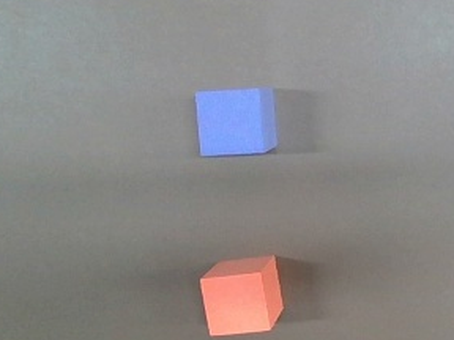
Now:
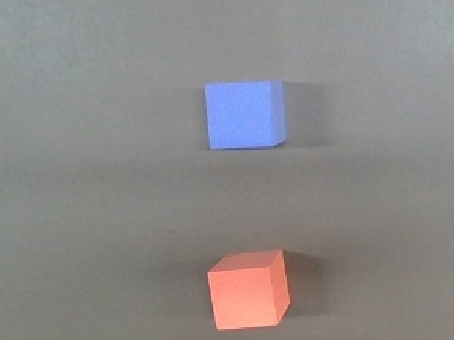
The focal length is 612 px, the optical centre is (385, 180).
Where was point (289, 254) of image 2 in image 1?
[281, 260]
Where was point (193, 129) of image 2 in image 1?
[185, 137]
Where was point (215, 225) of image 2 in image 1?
[208, 232]
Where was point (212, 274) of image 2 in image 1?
[204, 281]
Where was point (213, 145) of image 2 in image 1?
[204, 152]
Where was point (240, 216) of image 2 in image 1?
[233, 222]
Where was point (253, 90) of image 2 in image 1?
[243, 97]
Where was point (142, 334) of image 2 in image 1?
out of view
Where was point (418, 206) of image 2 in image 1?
[409, 211]
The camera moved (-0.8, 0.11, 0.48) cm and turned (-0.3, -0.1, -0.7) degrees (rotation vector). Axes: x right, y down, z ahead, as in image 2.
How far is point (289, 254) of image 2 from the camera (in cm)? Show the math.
Same point in image 1: (281, 260)
Lens distortion: small
Without the rotation = (281, 260) rotated by (0.3, 0.1, 0.7) degrees = (281, 255)
Shift in x = 281 - 289 = -8 px, too small to triangulate
Depth by eye ≈ 65.2 cm
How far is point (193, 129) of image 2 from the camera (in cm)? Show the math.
Same point in image 1: (185, 137)
Lens distortion: small
Without the rotation = (185, 137) rotated by (0.3, 0.1, 0.7) degrees = (187, 131)
Shift in x = 187 - 193 = -6 px, too small to triangulate
Depth by eye ≈ 63.2 cm
